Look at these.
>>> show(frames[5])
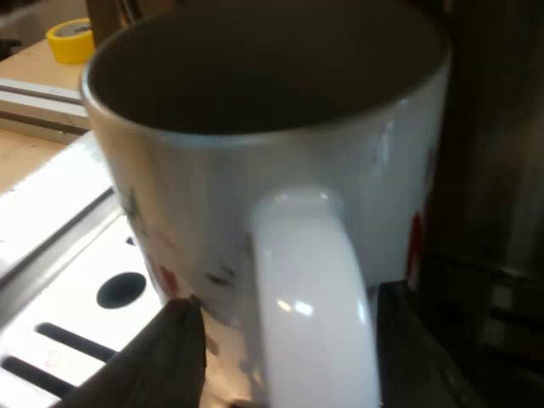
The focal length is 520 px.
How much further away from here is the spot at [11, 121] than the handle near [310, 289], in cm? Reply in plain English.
by 33.7 cm

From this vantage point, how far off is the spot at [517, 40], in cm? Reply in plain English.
13.8 cm.

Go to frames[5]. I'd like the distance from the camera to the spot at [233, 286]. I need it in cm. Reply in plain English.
Approximately 11.7 cm.

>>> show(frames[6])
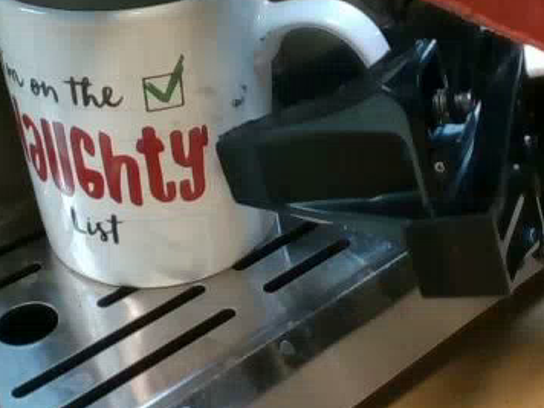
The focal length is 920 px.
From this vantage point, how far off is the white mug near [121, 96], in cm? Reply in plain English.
That's 25.5 cm.

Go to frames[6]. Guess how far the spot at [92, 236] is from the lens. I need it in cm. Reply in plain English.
Maybe 28.7 cm.

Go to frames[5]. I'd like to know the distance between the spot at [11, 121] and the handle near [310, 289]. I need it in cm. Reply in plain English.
Around 41.0 cm, point to point.

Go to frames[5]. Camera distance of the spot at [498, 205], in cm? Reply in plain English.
It's about 17.4 cm away.

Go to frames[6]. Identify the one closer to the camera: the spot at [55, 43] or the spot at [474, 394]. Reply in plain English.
The nearer one is the spot at [55, 43].

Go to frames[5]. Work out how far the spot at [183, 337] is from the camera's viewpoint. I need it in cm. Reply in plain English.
Somewhere near 10.8 cm.

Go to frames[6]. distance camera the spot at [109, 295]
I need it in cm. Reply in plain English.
That's 29.5 cm.

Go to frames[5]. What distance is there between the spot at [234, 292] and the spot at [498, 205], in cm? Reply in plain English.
Around 10.2 cm, point to point.

